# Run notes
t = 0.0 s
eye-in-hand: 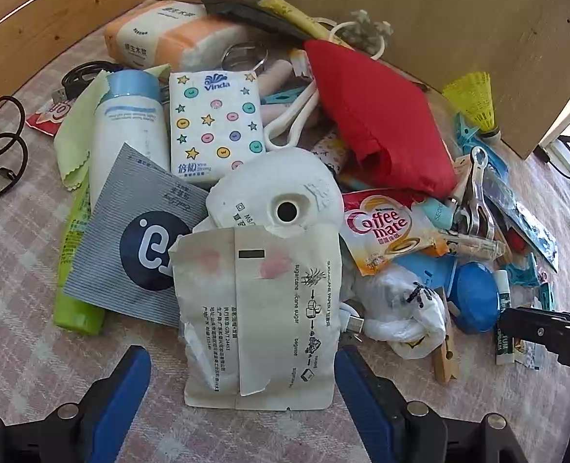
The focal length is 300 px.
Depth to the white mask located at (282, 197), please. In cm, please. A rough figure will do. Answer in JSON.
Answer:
{"result_cm": 12}
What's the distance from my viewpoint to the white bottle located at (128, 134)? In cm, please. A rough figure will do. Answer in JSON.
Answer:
{"result_cm": 14}
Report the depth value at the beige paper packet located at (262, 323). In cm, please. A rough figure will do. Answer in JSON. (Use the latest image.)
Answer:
{"result_cm": 11}
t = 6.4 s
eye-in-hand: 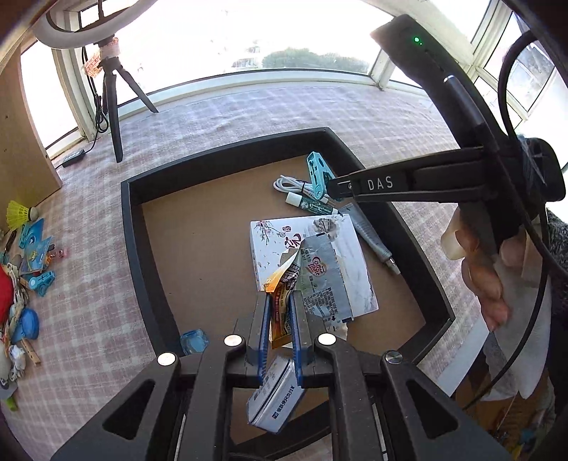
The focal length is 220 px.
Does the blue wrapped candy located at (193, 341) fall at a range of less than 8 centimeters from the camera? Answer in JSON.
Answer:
{"result": false}
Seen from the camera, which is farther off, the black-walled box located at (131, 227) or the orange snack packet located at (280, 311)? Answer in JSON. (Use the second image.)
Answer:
{"result": "black-walled box"}
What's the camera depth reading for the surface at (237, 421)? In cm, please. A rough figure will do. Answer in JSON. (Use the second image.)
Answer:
{"result_cm": 17}
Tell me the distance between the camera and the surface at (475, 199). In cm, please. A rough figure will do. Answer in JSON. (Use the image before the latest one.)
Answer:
{"result_cm": 19}
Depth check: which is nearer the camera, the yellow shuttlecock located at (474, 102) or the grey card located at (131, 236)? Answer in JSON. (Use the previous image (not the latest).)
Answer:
{"result": "grey card"}
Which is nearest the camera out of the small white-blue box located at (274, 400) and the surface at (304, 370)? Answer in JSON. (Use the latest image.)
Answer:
{"result": "surface at (304, 370)"}
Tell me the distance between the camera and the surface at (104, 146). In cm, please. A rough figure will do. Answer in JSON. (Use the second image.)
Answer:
{"result_cm": 29}
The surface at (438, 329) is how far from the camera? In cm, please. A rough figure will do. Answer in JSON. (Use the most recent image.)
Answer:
{"result_cm": 20}
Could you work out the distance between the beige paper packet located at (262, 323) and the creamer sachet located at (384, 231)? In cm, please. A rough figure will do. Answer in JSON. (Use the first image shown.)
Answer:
{"result_cm": 8}
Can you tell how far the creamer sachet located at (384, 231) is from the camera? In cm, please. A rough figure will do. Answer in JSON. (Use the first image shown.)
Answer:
{"result_cm": 16}
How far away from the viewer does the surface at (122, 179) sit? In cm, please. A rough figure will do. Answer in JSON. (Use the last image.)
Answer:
{"result_cm": 27}
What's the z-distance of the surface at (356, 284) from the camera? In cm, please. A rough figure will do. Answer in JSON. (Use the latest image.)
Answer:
{"result_cm": 21}
